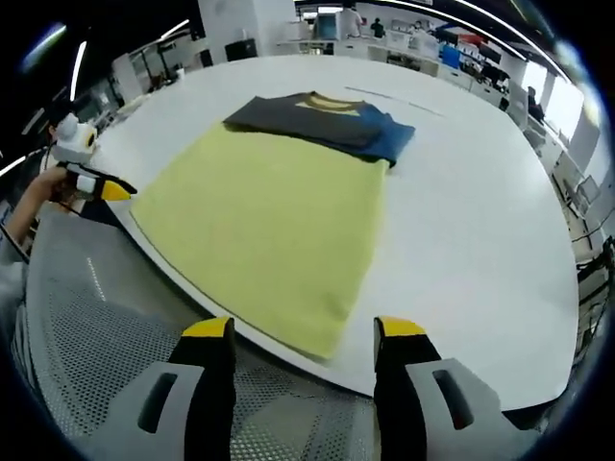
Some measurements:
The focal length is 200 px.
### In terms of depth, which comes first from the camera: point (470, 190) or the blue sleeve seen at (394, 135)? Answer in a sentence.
The nearer to the camera, of point (470, 190) and the blue sleeve seen at (394, 135), is point (470, 190).

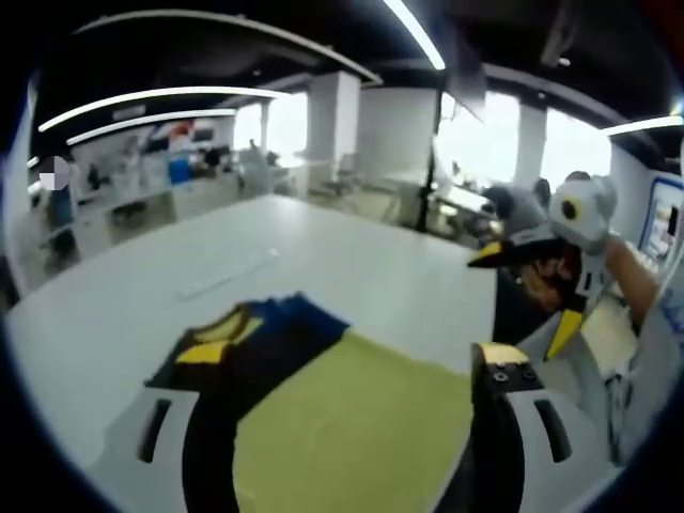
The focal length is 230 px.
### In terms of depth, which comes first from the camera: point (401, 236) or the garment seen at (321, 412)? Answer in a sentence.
The nearer to the camera, of point (401, 236) and the garment seen at (321, 412), is the garment seen at (321, 412).

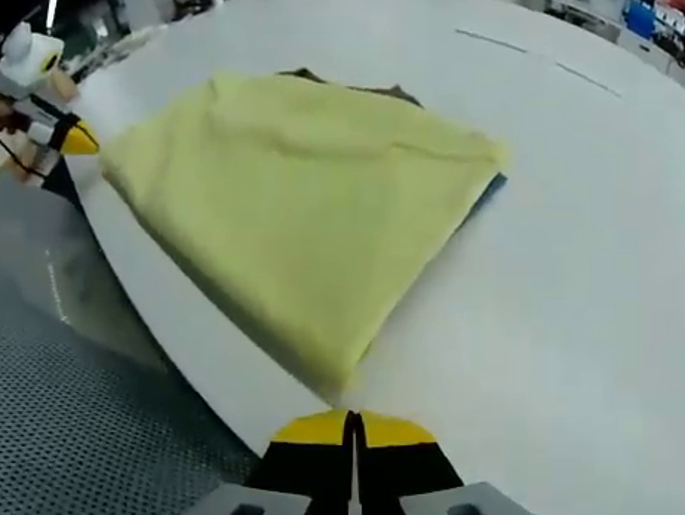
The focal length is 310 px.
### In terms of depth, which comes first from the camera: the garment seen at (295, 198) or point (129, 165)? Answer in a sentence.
The nearer to the camera, of the garment seen at (295, 198) and point (129, 165), is the garment seen at (295, 198).

